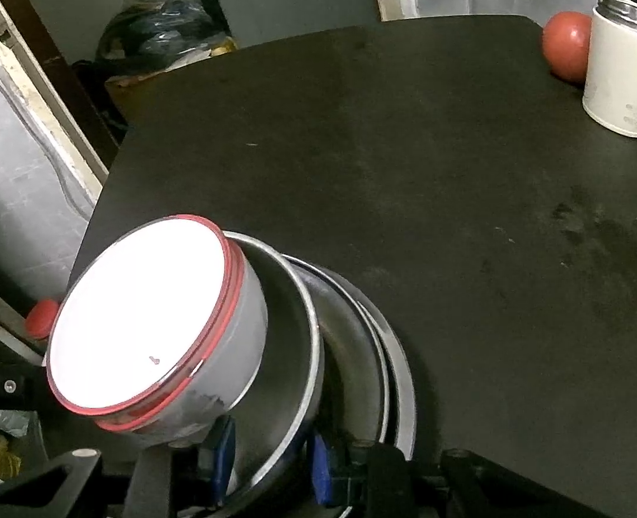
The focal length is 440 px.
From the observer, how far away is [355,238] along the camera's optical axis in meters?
0.259

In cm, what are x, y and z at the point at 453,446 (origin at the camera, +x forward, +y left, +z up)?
(17.2, -6.1, -8.0)

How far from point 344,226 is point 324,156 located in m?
0.075

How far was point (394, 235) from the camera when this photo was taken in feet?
0.835

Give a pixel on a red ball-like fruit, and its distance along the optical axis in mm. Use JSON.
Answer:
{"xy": [567, 44], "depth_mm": 300}

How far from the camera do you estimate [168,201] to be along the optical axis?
0.324 m

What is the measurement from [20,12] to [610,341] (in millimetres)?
1051

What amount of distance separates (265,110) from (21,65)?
2.167 feet

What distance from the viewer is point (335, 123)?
0.342 metres

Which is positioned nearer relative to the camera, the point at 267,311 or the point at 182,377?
the point at 182,377

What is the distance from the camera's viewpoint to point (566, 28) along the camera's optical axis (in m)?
0.297

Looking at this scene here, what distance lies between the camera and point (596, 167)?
26.4 centimetres

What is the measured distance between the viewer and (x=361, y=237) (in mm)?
259

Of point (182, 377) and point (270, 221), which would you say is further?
point (270, 221)

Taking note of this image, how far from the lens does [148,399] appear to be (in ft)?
0.358

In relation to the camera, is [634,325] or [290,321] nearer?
[290,321]

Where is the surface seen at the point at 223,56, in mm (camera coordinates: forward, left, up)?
(498, 112, 258)

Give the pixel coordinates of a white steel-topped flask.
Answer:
(626, 73)

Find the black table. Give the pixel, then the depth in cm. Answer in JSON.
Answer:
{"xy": [440, 176], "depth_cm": 28.0}

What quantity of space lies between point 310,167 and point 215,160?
8.5 cm
